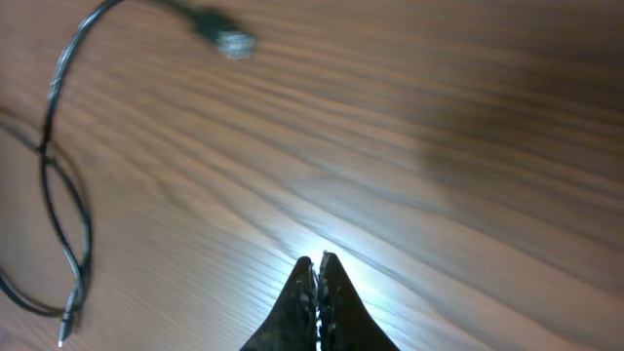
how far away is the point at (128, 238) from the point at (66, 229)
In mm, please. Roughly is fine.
~71 mm

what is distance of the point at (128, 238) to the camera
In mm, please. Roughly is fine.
~226 mm

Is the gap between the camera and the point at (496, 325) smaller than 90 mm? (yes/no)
no

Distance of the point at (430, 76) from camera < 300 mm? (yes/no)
yes

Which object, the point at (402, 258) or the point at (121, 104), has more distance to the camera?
the point at (121, 104)

